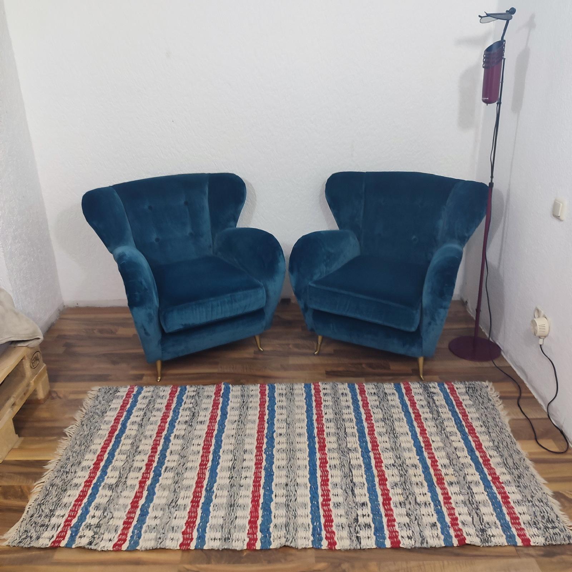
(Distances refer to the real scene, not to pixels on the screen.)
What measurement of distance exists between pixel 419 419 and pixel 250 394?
756 mm

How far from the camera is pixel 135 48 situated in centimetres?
302

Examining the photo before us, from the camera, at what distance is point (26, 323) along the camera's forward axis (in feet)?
7.89

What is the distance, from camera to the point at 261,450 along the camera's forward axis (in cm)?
220

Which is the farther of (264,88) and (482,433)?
(264,88)

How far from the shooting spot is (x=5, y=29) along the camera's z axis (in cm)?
292

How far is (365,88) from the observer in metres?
3.11

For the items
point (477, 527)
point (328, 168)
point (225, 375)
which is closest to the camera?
point (477, 527)

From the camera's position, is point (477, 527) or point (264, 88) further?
point (264, 88)

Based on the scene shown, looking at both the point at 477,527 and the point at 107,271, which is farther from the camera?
the point at 107,271

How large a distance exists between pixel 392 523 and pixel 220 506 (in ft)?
1.93

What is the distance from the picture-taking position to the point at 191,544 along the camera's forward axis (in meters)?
1.80

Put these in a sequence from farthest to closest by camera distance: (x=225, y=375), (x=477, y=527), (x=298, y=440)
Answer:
1. (x=225, y=375)
2. (x=298, y=440)
3. (x=477, y=527)

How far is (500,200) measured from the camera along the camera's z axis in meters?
2.91

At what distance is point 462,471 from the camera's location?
2.07 m

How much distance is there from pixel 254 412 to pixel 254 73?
184 centimetres

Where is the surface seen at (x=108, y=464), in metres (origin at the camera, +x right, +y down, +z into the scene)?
(-0.68, 0.69, 2.15)

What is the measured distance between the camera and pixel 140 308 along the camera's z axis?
2512 mm

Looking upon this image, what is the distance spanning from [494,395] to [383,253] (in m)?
0.93

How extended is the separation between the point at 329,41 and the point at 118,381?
2093 millimetres

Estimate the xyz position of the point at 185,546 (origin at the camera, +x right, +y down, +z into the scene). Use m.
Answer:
(-0.32, 0.84, 1.79)

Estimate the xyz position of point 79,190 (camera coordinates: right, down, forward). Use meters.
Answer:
(-1.22, -0.56, 3.28)

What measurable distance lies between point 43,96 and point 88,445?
6.44ft
